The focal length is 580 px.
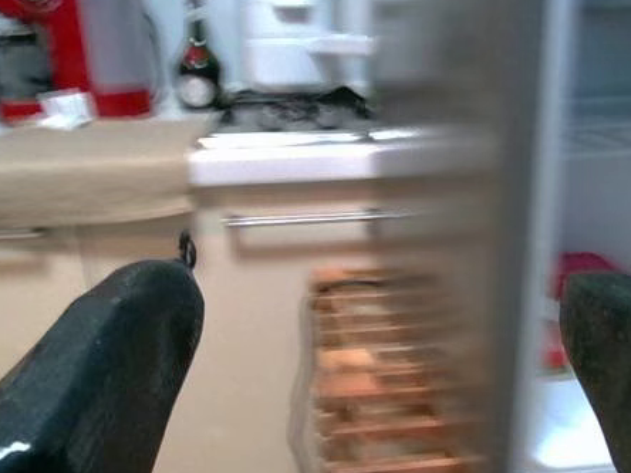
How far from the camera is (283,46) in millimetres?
941

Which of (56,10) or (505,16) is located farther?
(56,10)

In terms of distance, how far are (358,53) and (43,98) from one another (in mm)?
524

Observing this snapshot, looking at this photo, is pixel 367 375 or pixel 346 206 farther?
pixel 346 206

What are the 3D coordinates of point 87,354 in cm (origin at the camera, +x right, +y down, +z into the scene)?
(-2.6, 1.4, 6.7)

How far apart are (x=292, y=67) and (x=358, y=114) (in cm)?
17.4

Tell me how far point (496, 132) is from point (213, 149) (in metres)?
0.484

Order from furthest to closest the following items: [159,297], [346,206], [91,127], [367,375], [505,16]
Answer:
[91,127] → [346,206] → [367,375] → [505,16] → [159,297]

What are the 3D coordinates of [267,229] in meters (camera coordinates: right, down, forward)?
(-0.060, -0.008, 0.746)

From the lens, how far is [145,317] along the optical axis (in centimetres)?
8.0

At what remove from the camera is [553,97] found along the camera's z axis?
0.921 feet

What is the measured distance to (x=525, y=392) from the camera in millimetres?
341

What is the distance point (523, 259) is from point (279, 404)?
600 mm

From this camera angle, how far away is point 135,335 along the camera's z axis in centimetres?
7.6

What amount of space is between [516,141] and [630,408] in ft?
0.739

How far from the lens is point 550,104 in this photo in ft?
0.925

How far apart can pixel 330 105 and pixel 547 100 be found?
2.080ft

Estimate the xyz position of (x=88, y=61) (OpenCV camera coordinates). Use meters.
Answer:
(-0.368, -0.284, 0.941)

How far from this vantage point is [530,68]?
27.3cm

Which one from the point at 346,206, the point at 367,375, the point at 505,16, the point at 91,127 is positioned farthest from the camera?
the point at 91,127

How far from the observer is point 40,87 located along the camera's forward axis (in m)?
0.966

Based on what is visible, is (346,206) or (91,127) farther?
(91,127)

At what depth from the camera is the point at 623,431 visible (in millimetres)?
82
